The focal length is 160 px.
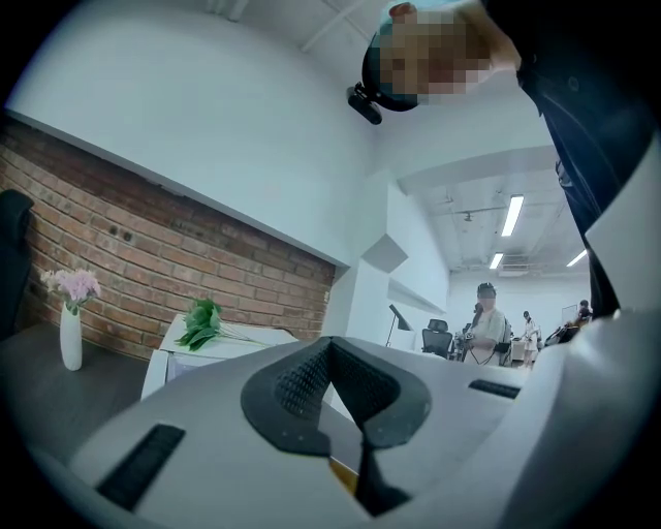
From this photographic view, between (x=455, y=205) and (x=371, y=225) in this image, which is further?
(x=455, y=205)

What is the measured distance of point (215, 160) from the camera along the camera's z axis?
1.442ft

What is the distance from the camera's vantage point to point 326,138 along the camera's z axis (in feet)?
2.766

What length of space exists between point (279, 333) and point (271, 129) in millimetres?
927

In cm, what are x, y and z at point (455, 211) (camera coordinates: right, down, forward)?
(233.2, -94.6, 232.2)

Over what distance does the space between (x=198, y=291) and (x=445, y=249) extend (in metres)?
4.919

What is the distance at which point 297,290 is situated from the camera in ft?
2.765

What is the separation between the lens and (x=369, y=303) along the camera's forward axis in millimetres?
967

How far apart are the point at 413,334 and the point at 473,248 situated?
10.516 ft

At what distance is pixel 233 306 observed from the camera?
61.0 centimetres

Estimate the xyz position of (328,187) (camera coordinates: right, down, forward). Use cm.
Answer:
(0.0, -43.0, 83.7)

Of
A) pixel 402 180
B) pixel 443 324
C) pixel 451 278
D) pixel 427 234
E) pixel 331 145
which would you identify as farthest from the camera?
pixel 451 278

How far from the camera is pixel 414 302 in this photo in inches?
86.73

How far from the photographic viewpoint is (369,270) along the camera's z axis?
3.221 ft

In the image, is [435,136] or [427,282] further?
[427,282]

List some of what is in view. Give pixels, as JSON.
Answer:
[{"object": "person", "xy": [485, 323]}]

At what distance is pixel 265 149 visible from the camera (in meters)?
0.577

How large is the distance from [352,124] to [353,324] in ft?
5.121
